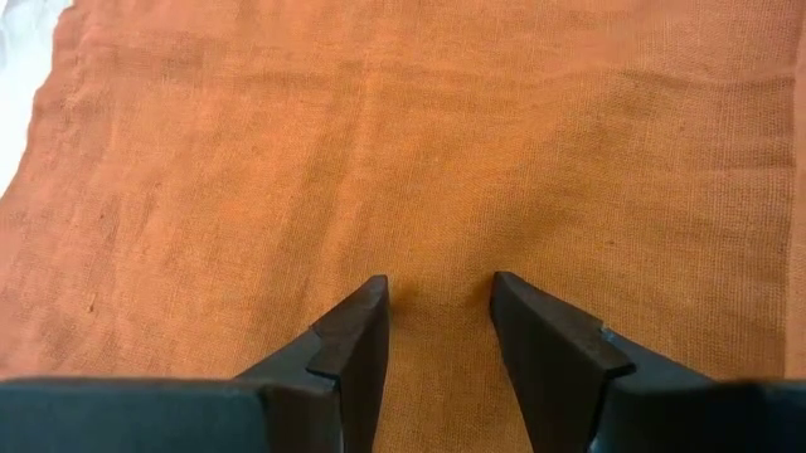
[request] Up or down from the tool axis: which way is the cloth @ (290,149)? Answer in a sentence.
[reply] For pointing at the cloth @ (290,149), the required vertical shift in the gripper's frame is up.
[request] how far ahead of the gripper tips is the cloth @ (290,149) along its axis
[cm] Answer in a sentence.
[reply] The axial distance from the jaws to the cloth @ (290,149) is 4.1 cm.
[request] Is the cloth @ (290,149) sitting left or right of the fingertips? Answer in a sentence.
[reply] In this image, the cloth @ (290,149) sits on the gripper's left.
